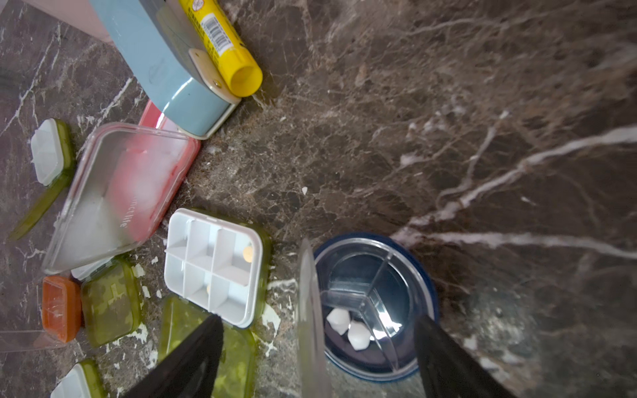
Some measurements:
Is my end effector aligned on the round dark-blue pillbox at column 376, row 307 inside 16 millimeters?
no
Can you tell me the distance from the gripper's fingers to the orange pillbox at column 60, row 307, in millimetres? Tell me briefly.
Roughly 375 millimeters.
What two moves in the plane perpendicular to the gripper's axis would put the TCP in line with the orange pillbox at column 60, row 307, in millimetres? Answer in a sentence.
It's 320 millimeters left and 148 millimeters down.
